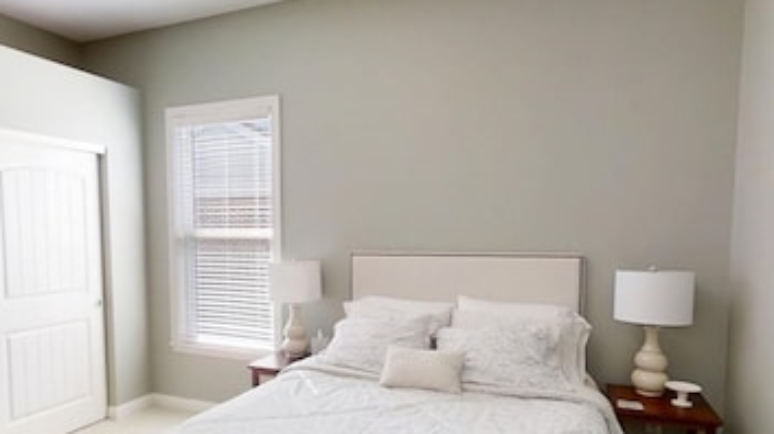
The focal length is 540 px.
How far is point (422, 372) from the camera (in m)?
2.469
